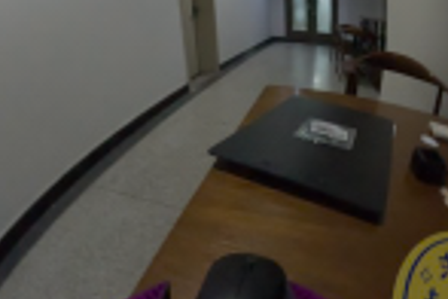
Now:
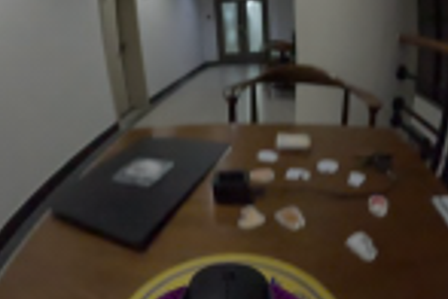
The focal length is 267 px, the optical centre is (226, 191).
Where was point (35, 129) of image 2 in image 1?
[104, 82]
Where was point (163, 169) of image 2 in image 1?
[349, 134]
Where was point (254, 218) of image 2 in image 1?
out of view
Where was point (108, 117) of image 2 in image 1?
[179, 78]
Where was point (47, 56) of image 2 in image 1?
[122, 9]
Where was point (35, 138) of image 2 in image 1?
[103, 91]
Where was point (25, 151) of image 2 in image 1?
[93, 102]
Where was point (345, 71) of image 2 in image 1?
[435, 69]
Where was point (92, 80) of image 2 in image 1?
[167, 40]
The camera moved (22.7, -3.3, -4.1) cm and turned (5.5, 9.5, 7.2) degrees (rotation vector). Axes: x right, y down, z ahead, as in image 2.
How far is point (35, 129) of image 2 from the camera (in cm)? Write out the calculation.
In image 1: (104, 82)
Lens distortion: too large to triangulate
Estimated depth ≈ 163.5 cm
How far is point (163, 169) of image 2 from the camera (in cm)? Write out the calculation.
In image 1: (349, 134)
Lens distortion: too large to triangulate
Estimated depth ≈ 45.8 cm
